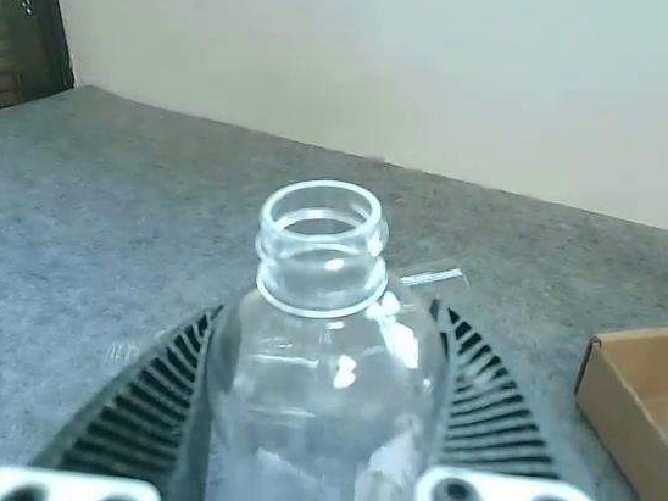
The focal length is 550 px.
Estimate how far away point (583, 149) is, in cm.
43.2
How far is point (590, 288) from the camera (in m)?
0.357
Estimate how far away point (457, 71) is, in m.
0.461
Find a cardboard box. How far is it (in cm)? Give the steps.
Position in the image: (625, 384)
Edges: (625, 330), (625, 474)
Size in pixels = 474 − 330 = 144 px
Physical size ≈ 6.2 cm
Distance = focal length × physical size ÷ size in pixels = 550 × 6.2 ÷ 144 = 23.7 cm
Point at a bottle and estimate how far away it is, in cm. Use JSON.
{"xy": [328, 357], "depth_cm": 10.0}
